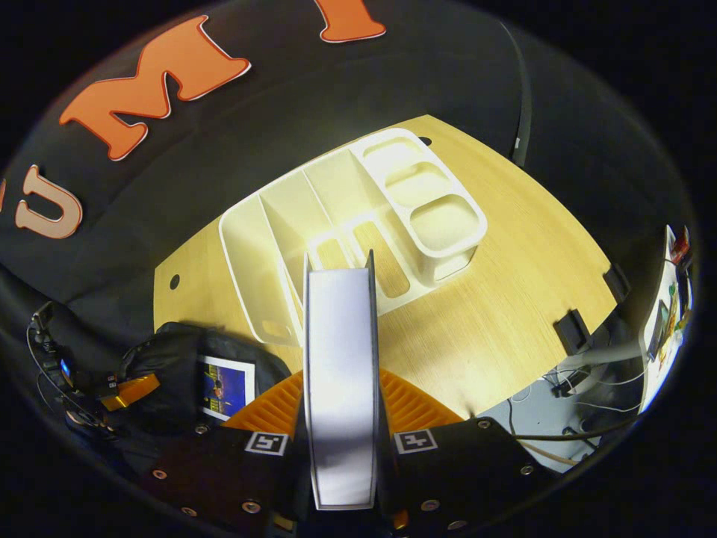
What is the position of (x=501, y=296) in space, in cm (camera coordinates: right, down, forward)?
(22.7, 4.6, 32.8)

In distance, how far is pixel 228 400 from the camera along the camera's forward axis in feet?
1.121

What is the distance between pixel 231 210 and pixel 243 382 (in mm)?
340

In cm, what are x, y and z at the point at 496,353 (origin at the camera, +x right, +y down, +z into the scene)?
(21.1, 14.1, 29.7)

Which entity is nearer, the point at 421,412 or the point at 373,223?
the point at 421,412

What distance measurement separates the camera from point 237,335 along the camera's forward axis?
0.440 m

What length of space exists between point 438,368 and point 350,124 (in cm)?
62.0

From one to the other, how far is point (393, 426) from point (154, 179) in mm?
645

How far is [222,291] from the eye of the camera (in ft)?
1.638

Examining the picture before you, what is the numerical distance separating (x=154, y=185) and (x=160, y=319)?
1.500ft

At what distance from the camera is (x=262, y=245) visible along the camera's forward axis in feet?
1.398

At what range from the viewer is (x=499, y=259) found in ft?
1.149

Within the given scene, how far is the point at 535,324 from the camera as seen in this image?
0.961 ft

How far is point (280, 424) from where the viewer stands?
7.9 cm

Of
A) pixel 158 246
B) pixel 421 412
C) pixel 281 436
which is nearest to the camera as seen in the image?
pixel 281 436

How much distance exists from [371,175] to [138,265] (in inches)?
32.84

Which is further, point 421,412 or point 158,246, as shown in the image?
point 158,246

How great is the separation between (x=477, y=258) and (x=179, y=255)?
0.814 m

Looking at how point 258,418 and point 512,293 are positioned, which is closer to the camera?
point 258,418

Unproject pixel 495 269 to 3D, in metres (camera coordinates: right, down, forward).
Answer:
(0.225, -0.001, 0.347)

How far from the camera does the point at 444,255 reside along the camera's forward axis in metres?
0.259

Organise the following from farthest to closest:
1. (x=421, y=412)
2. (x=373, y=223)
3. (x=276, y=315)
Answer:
(x=373, y=223), (x=276, y=315), (x=421, y=412)

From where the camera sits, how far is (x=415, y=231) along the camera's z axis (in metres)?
0.277
